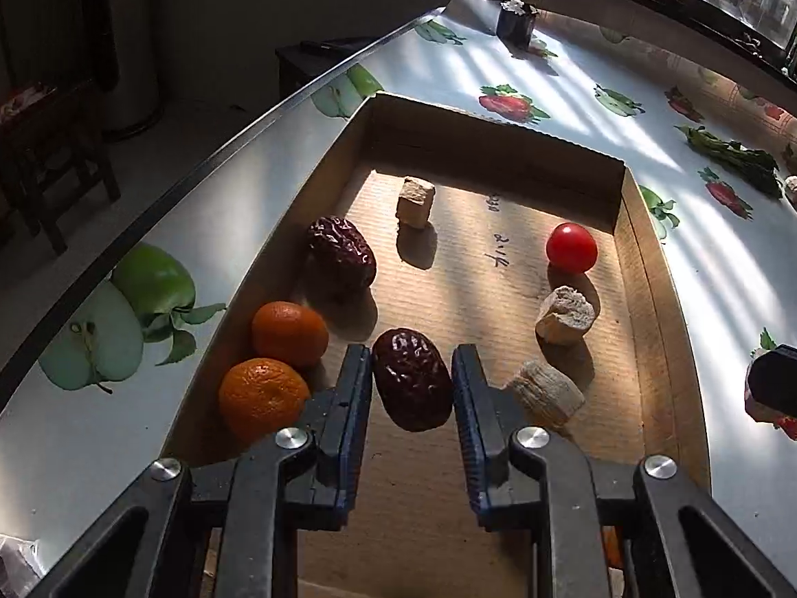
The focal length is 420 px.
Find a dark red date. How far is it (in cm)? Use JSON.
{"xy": [413, 379], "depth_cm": 11.6}
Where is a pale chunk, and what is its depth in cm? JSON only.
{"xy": [416, 201], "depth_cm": 23.3}
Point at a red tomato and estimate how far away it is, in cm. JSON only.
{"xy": [571, 248], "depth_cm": 22.9}
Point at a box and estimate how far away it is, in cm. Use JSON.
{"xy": [645, 265], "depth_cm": 23.3}
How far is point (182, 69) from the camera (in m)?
1.616
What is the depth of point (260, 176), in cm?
24.3
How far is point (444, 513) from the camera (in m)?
0.142
